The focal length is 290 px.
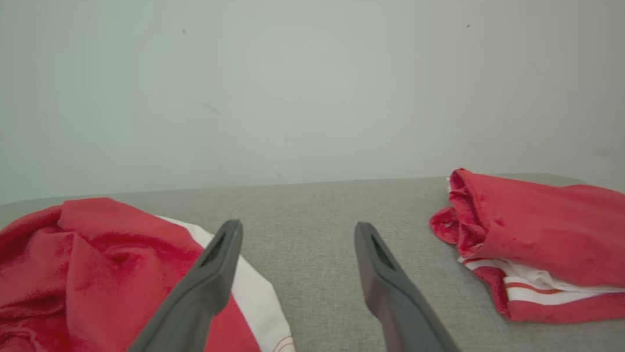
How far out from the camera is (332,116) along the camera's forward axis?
636mm

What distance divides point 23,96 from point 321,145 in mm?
733

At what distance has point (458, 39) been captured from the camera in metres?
0.557

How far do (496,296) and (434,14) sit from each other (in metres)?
0.515

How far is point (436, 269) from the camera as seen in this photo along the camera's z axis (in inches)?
9.50

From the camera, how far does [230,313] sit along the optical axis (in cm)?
19.2

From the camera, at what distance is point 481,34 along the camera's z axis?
55.1 cm

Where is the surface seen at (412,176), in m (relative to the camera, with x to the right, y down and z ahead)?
(0.233, 0.003, 0.683)

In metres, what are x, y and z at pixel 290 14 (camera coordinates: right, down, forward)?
(-0.043, -0.308, 0.554)

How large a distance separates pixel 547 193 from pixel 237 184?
0.607 m

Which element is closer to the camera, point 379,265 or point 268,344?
point 379,265

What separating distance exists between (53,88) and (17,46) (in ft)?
0.364

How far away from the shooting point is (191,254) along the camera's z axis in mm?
240

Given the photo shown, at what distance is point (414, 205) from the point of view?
34.3cm

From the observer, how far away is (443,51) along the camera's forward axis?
1.862 feet

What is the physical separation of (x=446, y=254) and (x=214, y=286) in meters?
0.234

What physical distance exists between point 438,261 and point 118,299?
0.254m

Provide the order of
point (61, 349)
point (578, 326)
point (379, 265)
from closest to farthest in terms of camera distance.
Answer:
point (379, 265), point (61, 349), point (578, 326)

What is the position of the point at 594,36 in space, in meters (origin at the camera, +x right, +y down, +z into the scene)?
(0.524, -0.260, 0.538)

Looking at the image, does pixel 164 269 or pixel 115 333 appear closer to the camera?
pixel 115 333

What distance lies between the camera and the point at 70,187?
0.758 metres

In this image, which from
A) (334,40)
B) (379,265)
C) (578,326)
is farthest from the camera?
(334,40)

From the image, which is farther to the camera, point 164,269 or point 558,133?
point 558,133
